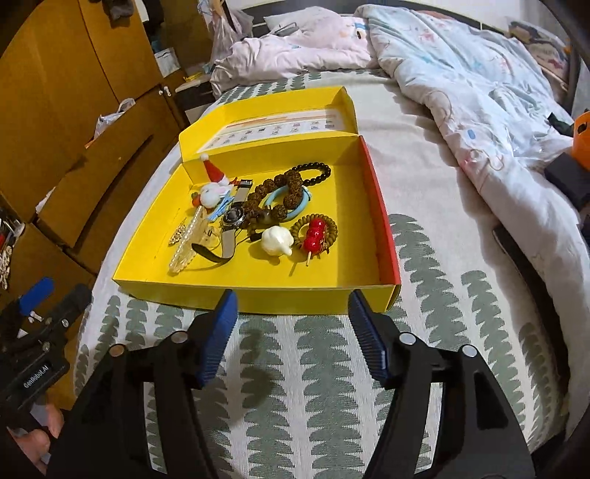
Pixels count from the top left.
Q: Quick one: the point at <167, 65> or the point at <214, 359>, which is farther out from the camera?
A: The point at <167, 65>
Q: How far does the camera sit from the point at <248, 407>? I need it in centimetres.
A: 17.8 centimetres
Q: How far is the point at <395, 410> from where the picture was taken? I need it in centimetres.
A: 4.3 centimetres
Q: If I'm looking through this camera, how far away is the point at <136, 72>? I need it in centimetres.
A: 90.0 centimetres
Q: Camera distance of the point at <471, 198>? I need it in centimetres.
A: 27.0 centimetres
